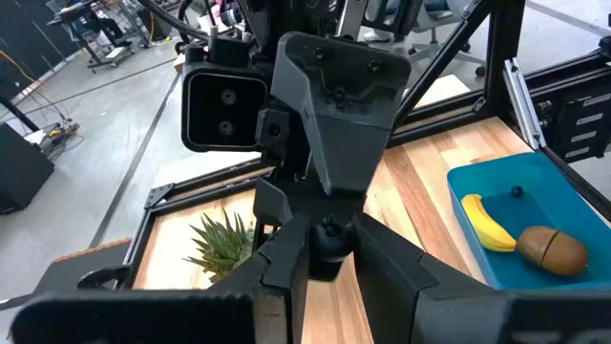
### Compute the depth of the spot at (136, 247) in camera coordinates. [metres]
0.636 m

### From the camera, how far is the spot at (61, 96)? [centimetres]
470.2 cm

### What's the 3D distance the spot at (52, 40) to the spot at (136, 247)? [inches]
234.1 in

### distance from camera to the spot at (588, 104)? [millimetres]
595 mm

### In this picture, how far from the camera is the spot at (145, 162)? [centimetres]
275.9 cm

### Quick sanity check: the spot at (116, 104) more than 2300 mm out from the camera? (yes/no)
yes

